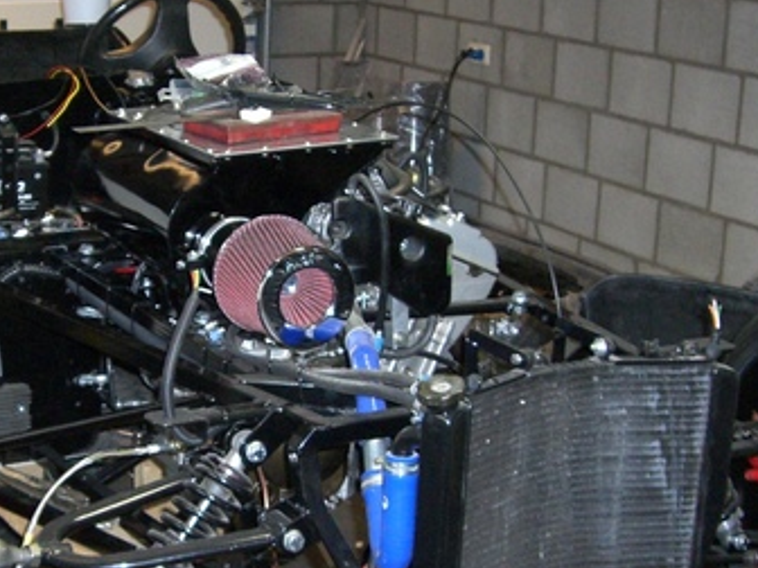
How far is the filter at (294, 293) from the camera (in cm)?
197.8
